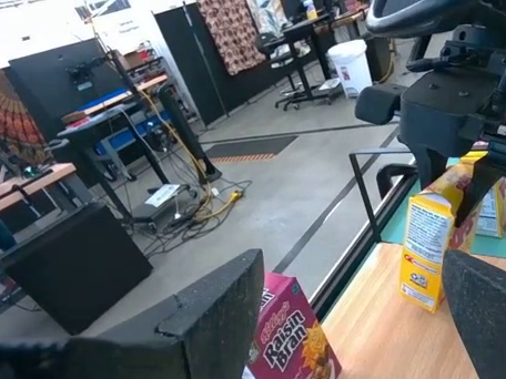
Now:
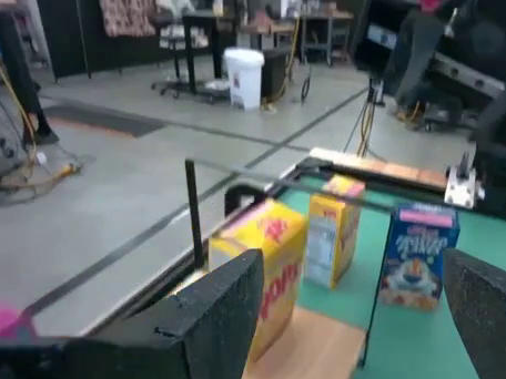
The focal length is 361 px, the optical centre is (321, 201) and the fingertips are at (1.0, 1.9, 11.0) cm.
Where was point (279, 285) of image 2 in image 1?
[456, 233]
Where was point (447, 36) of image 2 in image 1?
out of view
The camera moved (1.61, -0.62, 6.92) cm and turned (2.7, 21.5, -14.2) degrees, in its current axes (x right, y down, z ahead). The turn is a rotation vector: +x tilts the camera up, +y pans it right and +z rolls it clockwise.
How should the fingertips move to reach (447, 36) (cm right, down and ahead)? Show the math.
Match in image 1: out of view, so can't triangulate
Depth by eye ≈ 26.1 cm
Right of the camera ≈ 9.2 cm
Down from the camera ≈ -12.1 cm
Offset = (right, down, depth) − fingertips = (9.2, -12.1, 26.1) − (1.0, 1.9, 11.0) = (8.2, -14.0, 15.1) cm
Would closing now pinch that exact spot? no
